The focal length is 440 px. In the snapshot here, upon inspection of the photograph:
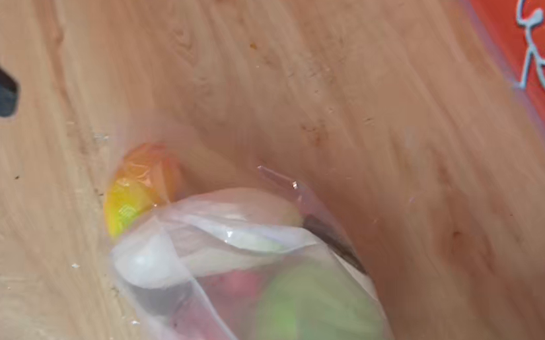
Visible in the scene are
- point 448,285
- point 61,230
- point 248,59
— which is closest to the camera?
point 61,230

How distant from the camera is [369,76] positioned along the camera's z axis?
478 mm

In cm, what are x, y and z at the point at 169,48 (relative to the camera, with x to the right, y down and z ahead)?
(-10.5, -11.7, 44.6)

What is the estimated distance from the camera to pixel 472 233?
1.449 ft

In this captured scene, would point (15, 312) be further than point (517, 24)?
No

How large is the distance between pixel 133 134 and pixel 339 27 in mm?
250

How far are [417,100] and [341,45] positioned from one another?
0.101m

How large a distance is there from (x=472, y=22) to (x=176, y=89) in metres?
0.366

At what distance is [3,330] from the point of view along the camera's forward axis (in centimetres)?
35.0

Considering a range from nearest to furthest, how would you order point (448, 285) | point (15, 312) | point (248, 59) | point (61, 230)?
1. point (15, 312)
2. point (61, 230)
3. point (448, 285)
4. point (248, 59)

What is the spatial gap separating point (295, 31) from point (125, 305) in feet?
1.000

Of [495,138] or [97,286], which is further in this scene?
[495,138]

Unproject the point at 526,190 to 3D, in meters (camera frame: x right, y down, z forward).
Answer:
(0.268, 0.018, 0.468)

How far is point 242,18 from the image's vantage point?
473mm

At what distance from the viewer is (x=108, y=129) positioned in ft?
1.347

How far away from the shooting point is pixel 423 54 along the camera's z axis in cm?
50.0

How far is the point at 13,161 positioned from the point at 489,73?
0.501 meters

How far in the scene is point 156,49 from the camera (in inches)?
17.49

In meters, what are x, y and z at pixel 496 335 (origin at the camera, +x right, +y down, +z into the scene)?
(0.204, 0.139, 0.415)

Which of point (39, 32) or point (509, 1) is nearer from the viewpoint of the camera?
point (39, 32)

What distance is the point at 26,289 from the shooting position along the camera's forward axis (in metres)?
0.361

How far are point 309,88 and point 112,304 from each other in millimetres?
262

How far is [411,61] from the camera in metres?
0.494
